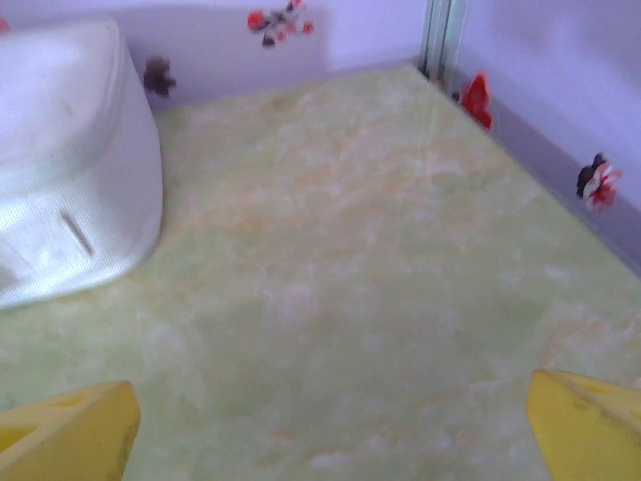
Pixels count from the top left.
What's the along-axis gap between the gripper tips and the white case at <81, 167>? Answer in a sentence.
Projected onto the approach axis, the distance from the fingertips to the white case at <81, 167> comes to 12.6 centimeters.
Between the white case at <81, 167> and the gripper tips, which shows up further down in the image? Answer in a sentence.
The gripper tips are further down in the image.
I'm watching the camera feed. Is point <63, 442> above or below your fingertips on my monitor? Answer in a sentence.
In the camera image, point <63, 442> is below the fingertips.
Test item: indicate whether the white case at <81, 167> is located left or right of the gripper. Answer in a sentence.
To center on the white case at <81, 167>, the arm must translate left.
